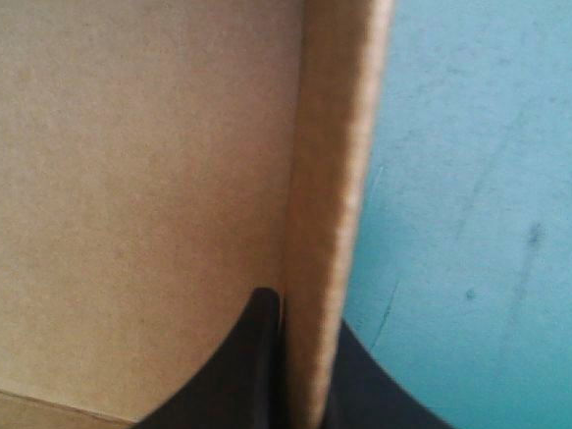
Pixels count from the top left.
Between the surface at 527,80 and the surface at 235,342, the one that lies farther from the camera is the surface at 527,80.
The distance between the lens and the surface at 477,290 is 220 millimeters.
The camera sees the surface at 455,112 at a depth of 212 millimeters.
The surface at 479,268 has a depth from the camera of 219 millimeters.
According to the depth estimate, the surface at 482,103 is 211 millimeters from the camera.
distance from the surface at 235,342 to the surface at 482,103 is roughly 168 millimeters
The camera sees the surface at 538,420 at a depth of 225 millimeters.
